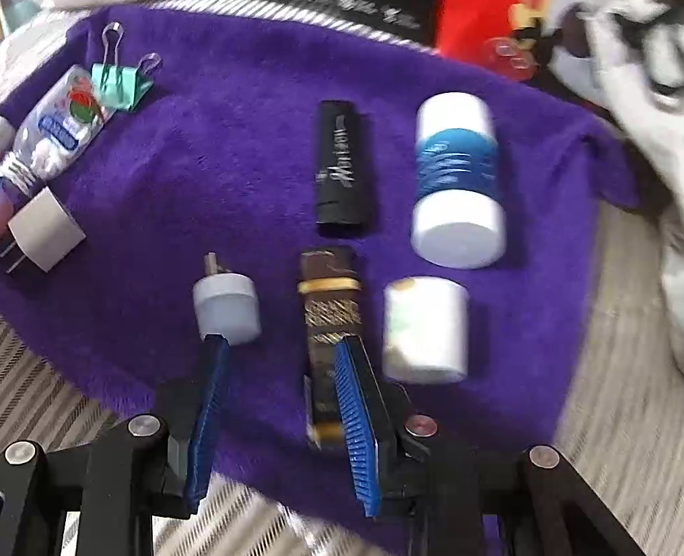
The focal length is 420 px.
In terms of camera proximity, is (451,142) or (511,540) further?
(451,142)

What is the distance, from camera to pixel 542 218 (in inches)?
7.27

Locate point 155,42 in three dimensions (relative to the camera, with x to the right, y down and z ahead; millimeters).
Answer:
(-124, -161, 230)

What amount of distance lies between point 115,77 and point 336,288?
19.1 centimetres

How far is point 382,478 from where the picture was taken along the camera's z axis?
7.2 cm

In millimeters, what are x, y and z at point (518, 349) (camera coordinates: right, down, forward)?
(73, 30, 158)

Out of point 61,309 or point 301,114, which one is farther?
point 301,114

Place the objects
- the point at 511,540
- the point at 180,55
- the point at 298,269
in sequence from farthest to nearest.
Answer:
the point at 180,55
the point at 298,269
the point at 511,540

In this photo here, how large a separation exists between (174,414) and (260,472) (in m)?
0.043

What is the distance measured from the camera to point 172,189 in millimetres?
191

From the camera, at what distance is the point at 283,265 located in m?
0.175

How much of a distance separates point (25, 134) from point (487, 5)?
27.4 centimetres

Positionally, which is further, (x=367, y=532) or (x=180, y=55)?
(x=180, y=55)

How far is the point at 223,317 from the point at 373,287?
0.063 meters

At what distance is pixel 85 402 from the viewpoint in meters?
0.148

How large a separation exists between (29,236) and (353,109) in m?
0.174

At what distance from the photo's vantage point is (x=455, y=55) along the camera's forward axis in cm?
23.5

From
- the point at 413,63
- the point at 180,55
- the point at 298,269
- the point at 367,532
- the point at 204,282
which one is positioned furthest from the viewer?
the point at 180,55

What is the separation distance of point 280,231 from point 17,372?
0.482ft

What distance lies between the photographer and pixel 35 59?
0.264 meters

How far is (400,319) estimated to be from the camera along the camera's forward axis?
0.142 m

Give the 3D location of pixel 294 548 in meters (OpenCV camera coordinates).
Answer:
(-0.014, 0.101, 0.130)

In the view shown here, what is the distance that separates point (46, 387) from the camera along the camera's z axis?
0.149 metres
